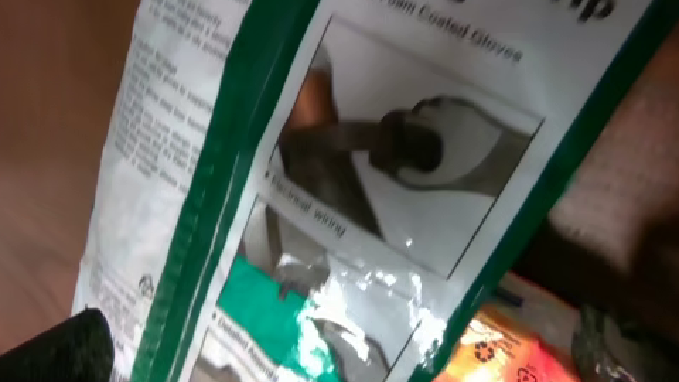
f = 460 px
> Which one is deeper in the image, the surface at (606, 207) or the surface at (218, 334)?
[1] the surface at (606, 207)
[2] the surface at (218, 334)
[2] the surface at (218, 334)
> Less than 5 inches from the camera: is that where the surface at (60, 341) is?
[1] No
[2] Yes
[2] Yes
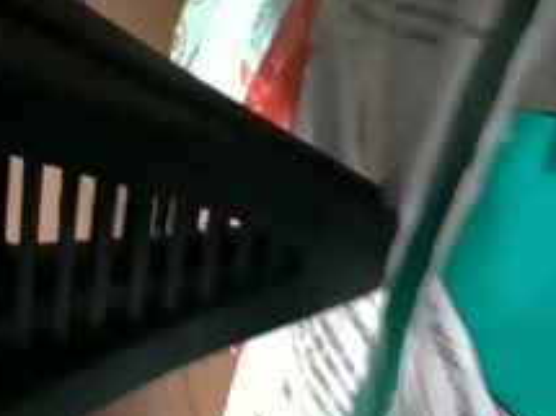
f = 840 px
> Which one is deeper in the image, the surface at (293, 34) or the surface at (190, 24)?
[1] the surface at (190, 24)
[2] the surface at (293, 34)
[1] the surface at (190, 24)
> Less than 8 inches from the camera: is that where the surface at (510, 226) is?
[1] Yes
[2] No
[1] Yes
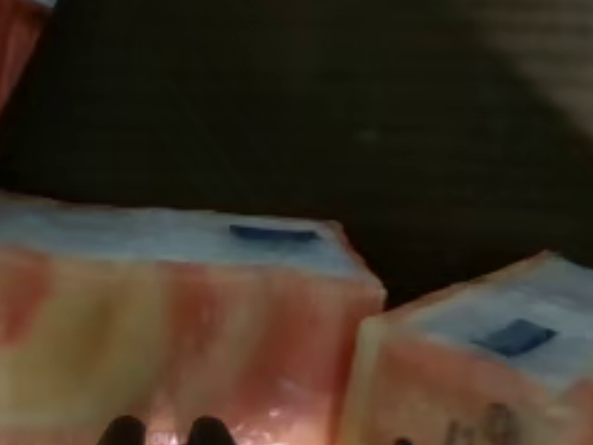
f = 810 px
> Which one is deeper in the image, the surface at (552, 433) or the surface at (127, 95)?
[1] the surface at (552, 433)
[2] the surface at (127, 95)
[2] the surface at (127, 95)
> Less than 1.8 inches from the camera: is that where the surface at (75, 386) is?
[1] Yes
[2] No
[2] No
